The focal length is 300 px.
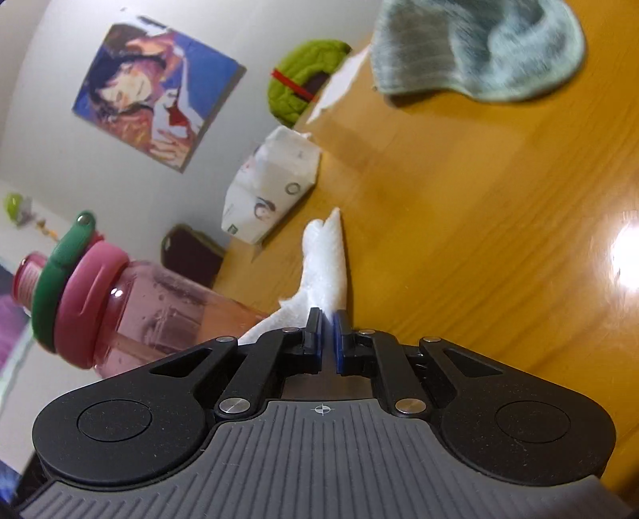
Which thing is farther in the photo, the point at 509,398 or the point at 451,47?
the point at 451,47

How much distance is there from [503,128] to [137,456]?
7.48 inches

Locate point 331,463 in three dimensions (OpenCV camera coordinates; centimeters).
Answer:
(0.1, 3.6, 4.1)

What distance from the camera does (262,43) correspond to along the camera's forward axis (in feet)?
4.117

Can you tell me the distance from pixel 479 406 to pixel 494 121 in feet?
0.492

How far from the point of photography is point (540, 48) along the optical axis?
97mm

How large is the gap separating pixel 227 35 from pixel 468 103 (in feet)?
5.198

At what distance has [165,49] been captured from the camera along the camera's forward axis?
3.780 ft

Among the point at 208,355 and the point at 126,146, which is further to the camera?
the point at 126,146

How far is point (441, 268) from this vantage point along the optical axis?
134 mm

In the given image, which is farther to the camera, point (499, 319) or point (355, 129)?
point (355, 129)

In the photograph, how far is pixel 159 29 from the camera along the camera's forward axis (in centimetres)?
107.5

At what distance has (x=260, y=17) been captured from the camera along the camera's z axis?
117.3 cm

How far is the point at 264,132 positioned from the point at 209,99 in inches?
14.48

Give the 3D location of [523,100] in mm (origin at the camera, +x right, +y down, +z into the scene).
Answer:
(108, -82, 121)

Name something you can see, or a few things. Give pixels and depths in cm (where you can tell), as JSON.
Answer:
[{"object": "bottle", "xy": [135, 307]}, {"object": "white tissue", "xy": [326, 260], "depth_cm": 19.2}]

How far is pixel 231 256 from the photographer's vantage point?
2.067ft

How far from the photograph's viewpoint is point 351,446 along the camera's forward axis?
0.045 metres
